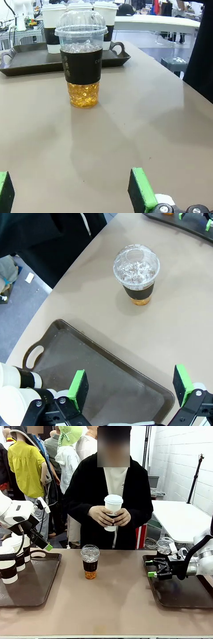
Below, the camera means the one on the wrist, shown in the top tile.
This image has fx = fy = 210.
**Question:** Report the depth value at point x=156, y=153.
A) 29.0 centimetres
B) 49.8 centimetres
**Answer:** A) 29.0 centimetres

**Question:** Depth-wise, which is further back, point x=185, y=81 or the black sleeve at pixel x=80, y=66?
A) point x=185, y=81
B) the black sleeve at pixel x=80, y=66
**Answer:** A) point x=185, y=81

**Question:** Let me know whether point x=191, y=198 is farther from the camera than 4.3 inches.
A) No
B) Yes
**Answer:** B) Yes

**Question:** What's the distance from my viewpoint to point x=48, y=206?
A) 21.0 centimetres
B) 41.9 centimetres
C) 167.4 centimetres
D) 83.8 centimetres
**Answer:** A) 21.0 centimetres

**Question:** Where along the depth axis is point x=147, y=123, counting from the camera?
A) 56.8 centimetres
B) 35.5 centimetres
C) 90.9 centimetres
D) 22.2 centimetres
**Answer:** B) 35.5 centimetres

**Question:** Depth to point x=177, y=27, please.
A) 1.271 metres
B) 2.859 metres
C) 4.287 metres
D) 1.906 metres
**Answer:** D) 1.906 metres

